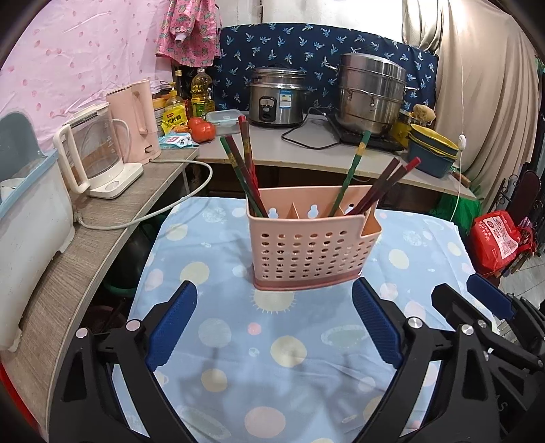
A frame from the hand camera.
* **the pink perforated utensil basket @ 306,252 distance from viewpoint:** 10.4 inches
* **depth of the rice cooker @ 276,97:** 28.3 inches
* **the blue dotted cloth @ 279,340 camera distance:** 10.0 inches
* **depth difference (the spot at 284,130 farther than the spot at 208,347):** 22.5 inches
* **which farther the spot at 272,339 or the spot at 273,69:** the spot at 273,69
